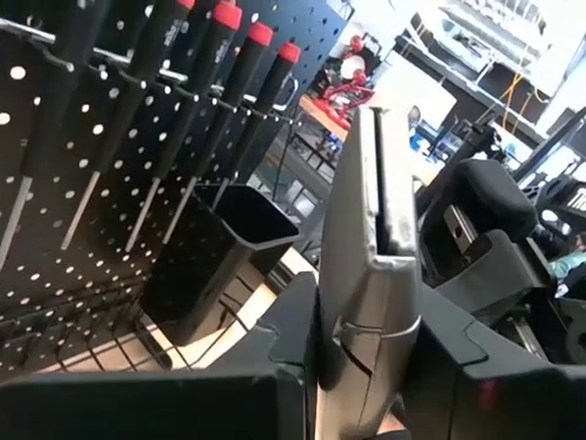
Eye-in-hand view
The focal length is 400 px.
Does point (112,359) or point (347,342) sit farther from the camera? Point (112,359) lies farther out.
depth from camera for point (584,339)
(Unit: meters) Depth: 0.130 meters.
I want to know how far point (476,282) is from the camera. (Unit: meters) Maybe 0.139 meters.
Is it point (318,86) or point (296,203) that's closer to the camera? point (318,86)
